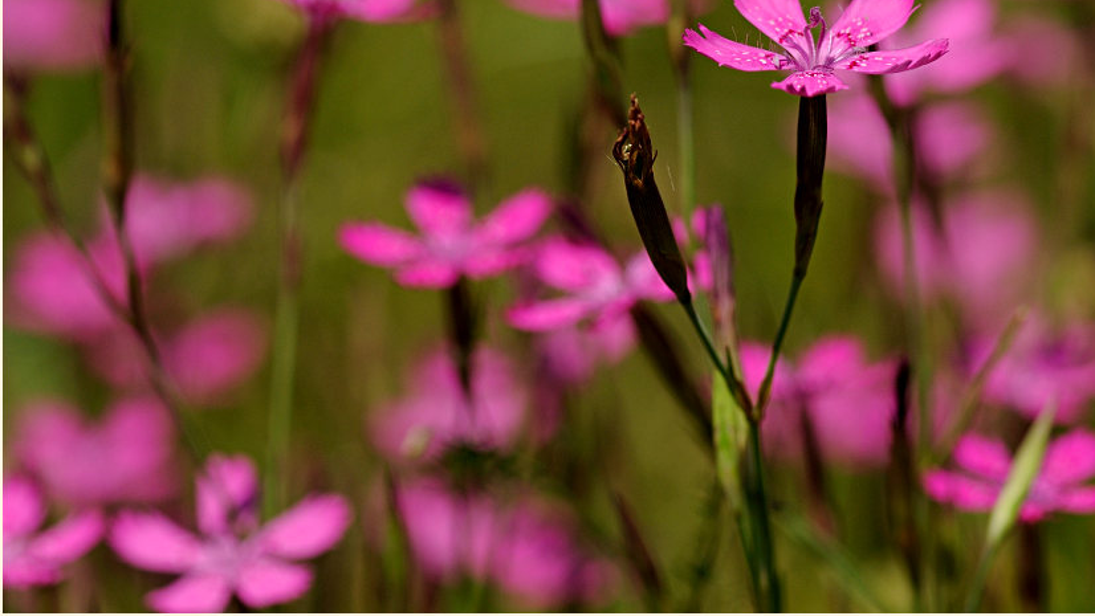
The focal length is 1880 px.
- How broad is the green leaf seen at <1020, 478>? Give it in centimeters. Tell me briefly.
- 0.2 cm
- Distance of the flower stem joint seen at <650, 203> from the lens? Give it in centimeters. Tell me briefly.
- Maybe 13.2 cm.
- The green leaf seen at <1020, 478> — depth? Give it in centimeters. Tell me briefly.
- Depth: 15.1 cm.
- What is the length of the flower stem joint seen at <650, 203> at its widest or tallest, whichever is longer? Give it in centimeters. Tell me briefly.
- I'd say 1.5 cm.
- Which one is deeper in the image, the thin plant stalk seen at <292, 257> or the pink flower seen at <821, 47>? Tell me briefly.
- The thin plant stalk is further away.
